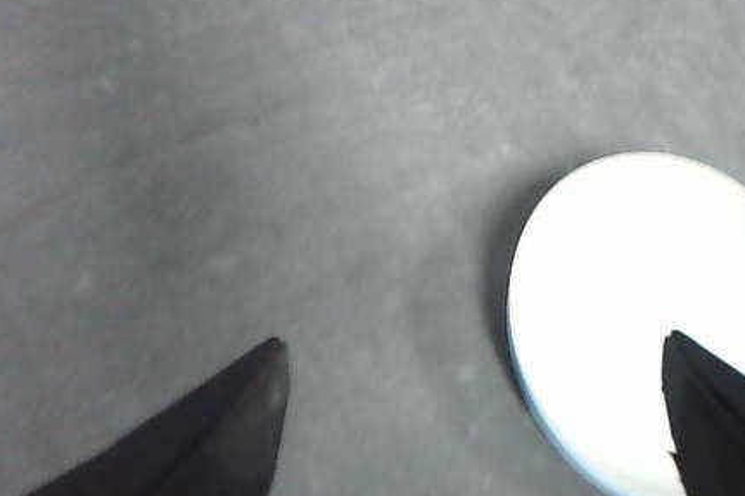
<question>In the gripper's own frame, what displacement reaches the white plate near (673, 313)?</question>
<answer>Right: 11.7 cm / down: 17.8 cm / forward: 31.0 cm.</answer>
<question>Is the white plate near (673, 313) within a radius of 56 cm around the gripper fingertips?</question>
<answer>Yes.</answer>
